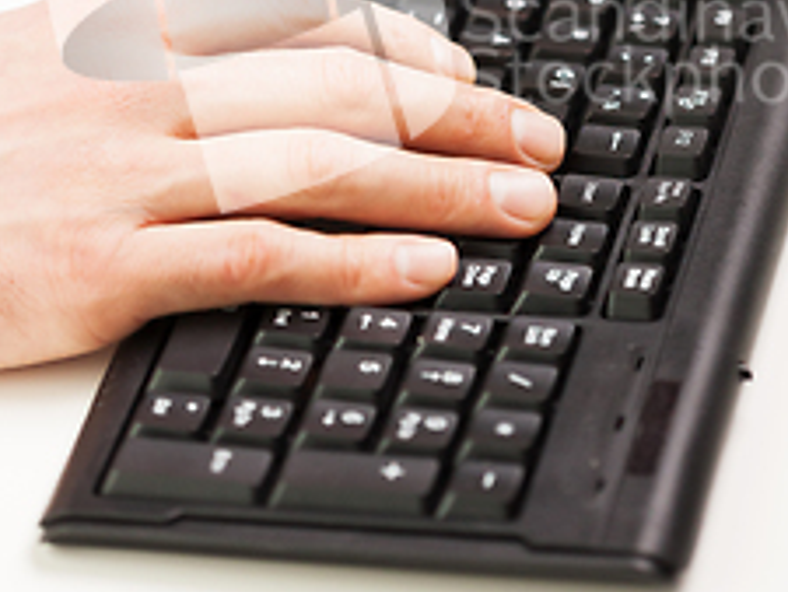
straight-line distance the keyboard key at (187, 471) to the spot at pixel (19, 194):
0.113 m.
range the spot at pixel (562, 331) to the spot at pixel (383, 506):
0.066 m.
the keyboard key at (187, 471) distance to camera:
0.642 m.
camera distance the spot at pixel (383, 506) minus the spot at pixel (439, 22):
-0.114 m.
